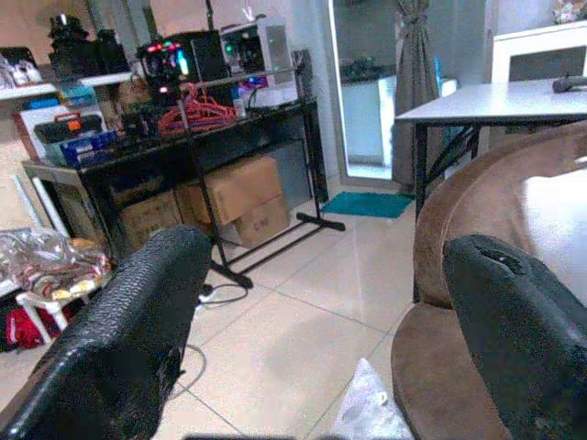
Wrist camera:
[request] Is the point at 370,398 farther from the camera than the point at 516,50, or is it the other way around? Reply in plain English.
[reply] The point at 516,50 is deeper.
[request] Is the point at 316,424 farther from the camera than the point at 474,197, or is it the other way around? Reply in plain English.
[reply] The point at 316,424 is deeper.
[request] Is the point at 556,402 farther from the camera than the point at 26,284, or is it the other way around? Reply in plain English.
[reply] The point at 26,284 is deeper.
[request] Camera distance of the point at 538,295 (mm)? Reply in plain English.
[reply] The depth is 69 millimeters.
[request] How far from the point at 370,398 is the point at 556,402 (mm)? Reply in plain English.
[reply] approx 677 millimeters
